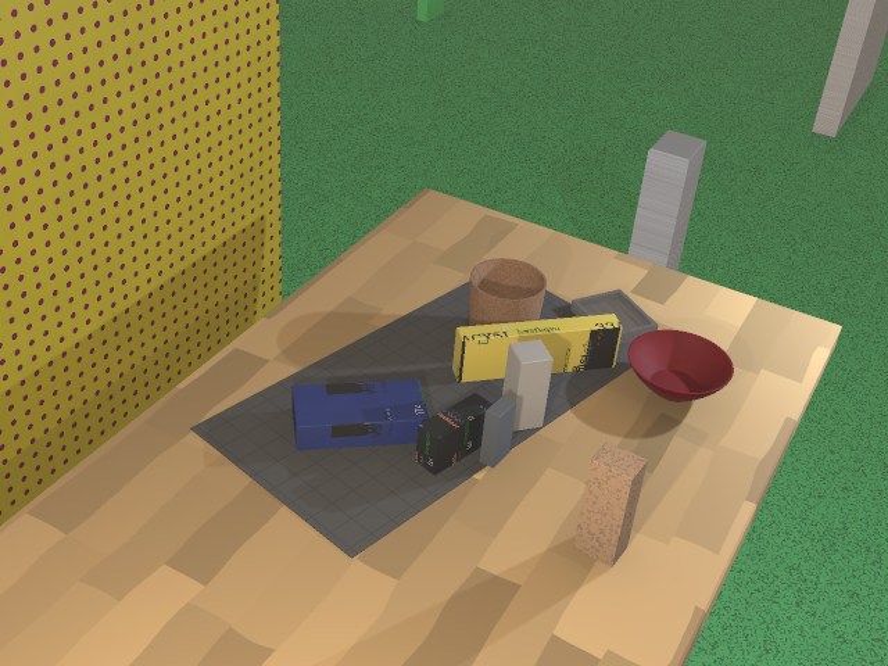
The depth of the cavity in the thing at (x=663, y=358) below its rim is 0.029 m.
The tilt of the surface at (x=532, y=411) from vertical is 0°.
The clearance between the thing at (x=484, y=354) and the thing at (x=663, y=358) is 0.011 m.
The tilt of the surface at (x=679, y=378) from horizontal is 2°.
